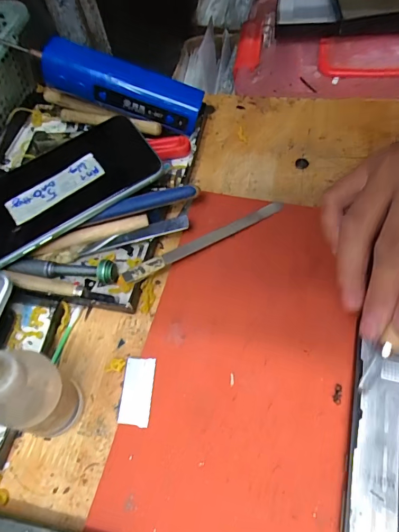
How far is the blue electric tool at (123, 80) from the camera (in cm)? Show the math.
Opposite edges: (40, 57), (198, 114)
Actual size parallel to the image plane: about 14.0 cm
Apparent size = sqrt((198 - 40)^2 + (114 - 57)^2) = 168 px
Focal length: about 370 px
Distance from the camera = focal length * actual size / apparent size = 370 * 14.0 / 168 = 30.8 cm
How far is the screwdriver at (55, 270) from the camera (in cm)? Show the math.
Opposite edges: (7, 269), (117, 271)
Actual size parallel to the image plane: about 7.8 cm
Apparent size = sqrt((117 - 7)^2 + (271 - 269)^2) = 110 px
Distance from the camera = focal length * actual size / apparent size = 370 * 7.8 / 110 = 26.2 cm
